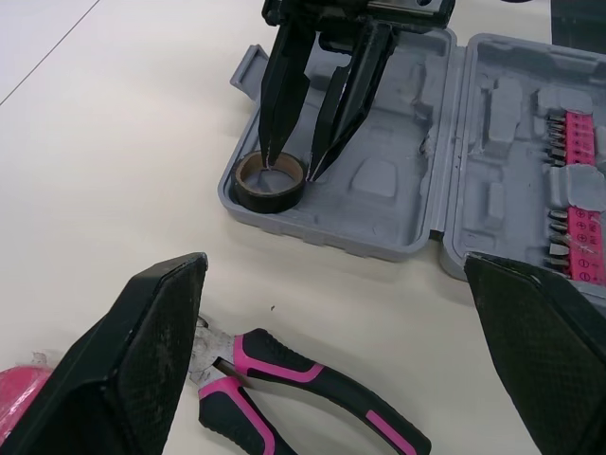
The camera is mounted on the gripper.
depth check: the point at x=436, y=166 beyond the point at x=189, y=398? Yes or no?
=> yes
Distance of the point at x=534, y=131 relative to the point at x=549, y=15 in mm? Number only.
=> 155
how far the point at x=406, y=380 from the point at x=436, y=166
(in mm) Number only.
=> 121
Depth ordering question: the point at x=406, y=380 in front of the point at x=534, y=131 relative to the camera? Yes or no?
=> yes
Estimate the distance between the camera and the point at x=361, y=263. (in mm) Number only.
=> 204
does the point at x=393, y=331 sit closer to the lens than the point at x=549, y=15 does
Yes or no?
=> yes
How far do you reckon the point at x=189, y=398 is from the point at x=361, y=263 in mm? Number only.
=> 107
